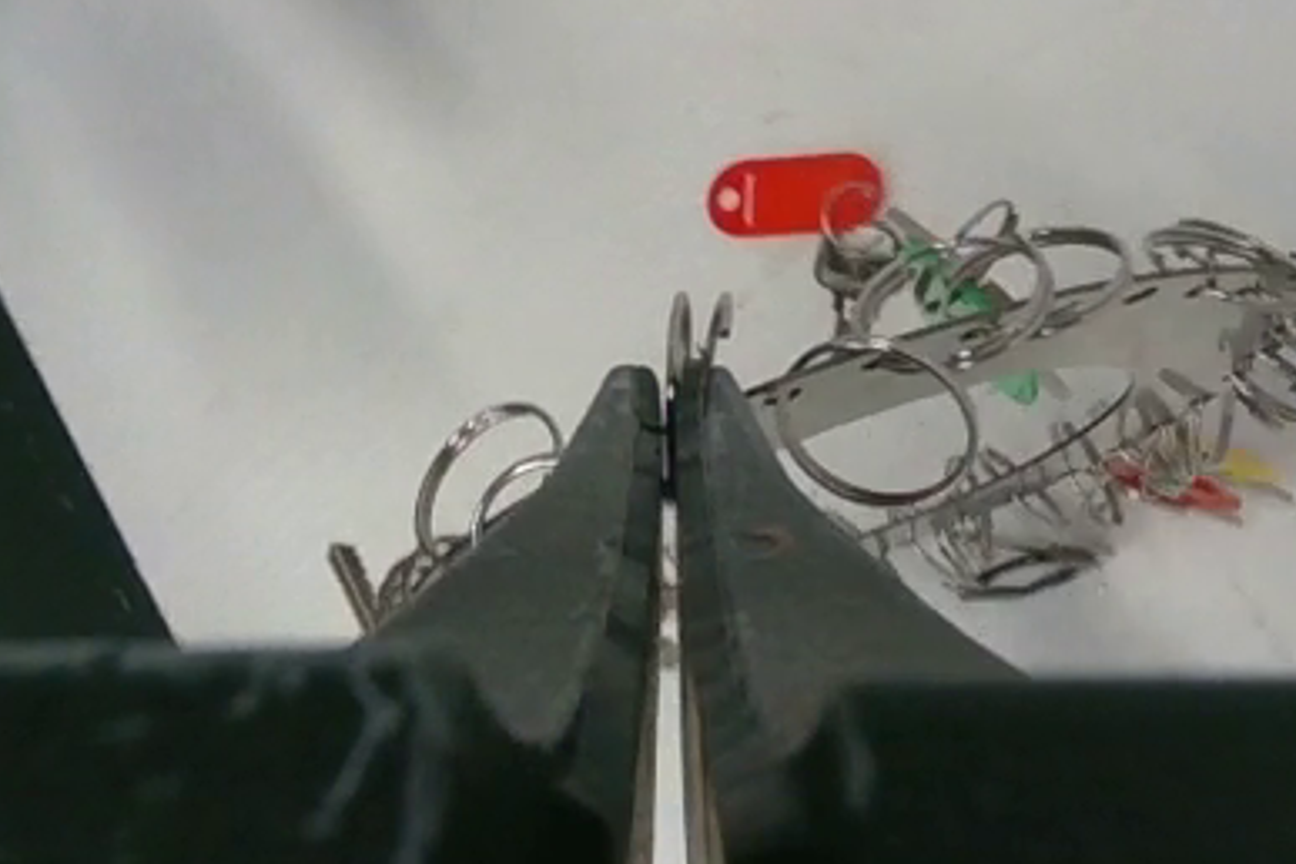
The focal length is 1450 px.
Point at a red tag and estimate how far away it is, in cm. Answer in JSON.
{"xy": [775, 192], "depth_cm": 38.8}
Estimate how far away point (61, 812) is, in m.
0.031
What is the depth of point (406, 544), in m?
0.396
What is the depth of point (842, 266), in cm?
37.8
